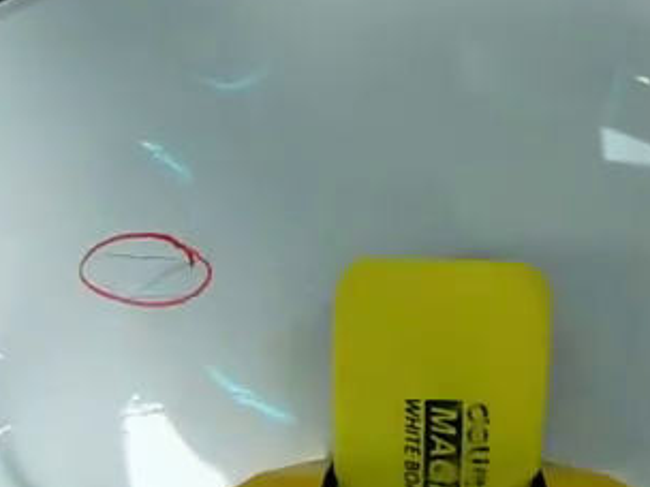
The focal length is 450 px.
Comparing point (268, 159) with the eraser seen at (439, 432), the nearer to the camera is the eraser seen at (439, 432).
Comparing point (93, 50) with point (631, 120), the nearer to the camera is point (631, 120).
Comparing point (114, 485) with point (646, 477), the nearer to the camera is point (646, 477).
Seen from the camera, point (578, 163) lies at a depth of 12.3 cm.
